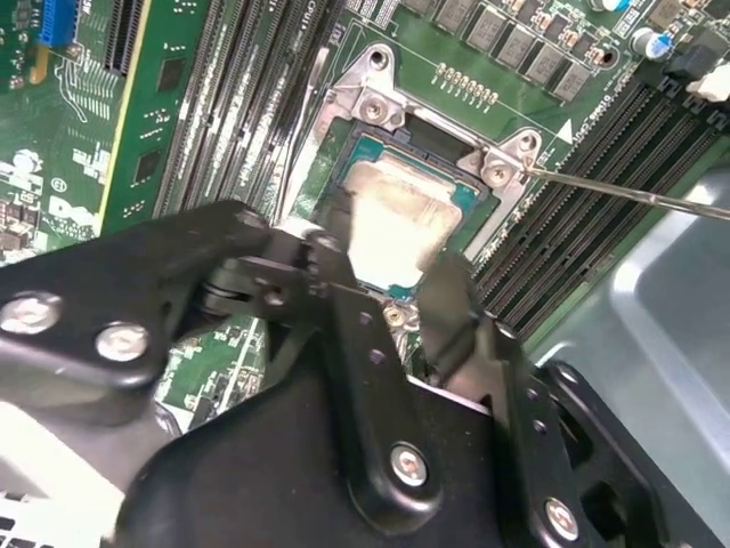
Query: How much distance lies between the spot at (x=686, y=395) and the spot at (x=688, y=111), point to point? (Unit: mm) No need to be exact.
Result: 89 mm
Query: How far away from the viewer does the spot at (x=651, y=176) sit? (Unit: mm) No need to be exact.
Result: 154 mm
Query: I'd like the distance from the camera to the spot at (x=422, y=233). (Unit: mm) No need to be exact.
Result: 161 mm
